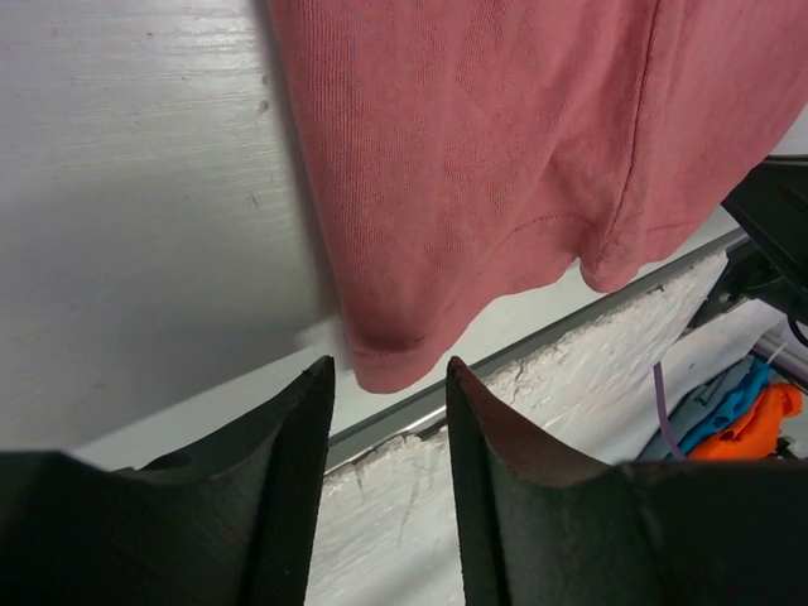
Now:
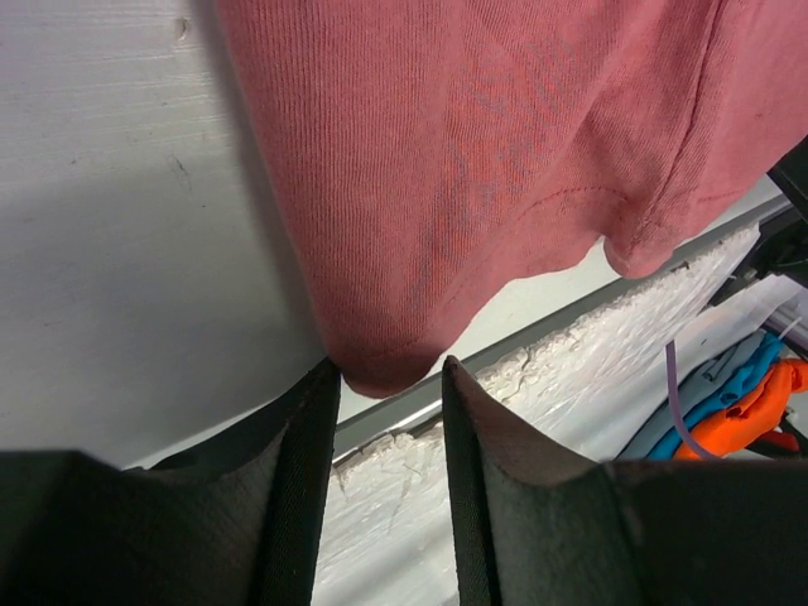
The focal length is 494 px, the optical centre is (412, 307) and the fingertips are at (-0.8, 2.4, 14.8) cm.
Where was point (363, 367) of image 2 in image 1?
[378, 363]
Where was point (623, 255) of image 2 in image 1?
[591, 270]
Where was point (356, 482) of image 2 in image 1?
[372, 479]
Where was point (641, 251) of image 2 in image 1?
[606, 266]
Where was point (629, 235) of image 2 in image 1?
[594, 253]
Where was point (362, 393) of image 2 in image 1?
[374, 391]
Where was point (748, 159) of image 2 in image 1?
[699, 193]
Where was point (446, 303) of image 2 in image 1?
[446, 308]
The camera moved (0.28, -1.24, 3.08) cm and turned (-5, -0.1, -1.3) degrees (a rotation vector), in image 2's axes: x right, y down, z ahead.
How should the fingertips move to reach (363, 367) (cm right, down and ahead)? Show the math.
In image 1: (378, 363)
Lens distortion: small
With the camera's turn undone = (378, 363) rotated by (5, 0.1, 1.3) degrees = (378, 319)
Shift in y = 319 − 367 = -48 px
Pixels from centre = 319 − 307 = 12 px
Depth = (focal length × move down − pixels from centre × move ahead) ÷ shift = (494 × (-1.24) − 12 × 3.08) ÷ (-48) = (-612.56 − 36.96) ÷ (-48) = -649.52 ÷ (-48) = 13.5 cm
Right of the camera = (x − centre x) × depth ÷ focal length = (363 − 412) × 13.5 ÷ 494 = -1.3 cm
Down from the camera = (y − centre y) × depth ÷ focal length = (367 − 307) × 13.5 ÷ 494 = 1.6 cm
Offset = (right, down, depth) − fingertips = (-1.3, 1.6, 13.5) − (-0.8, 2.4, 14.8) = (-0.5, -0.8, -1.3) cm
Would closing now pinch that exact spot? maybe
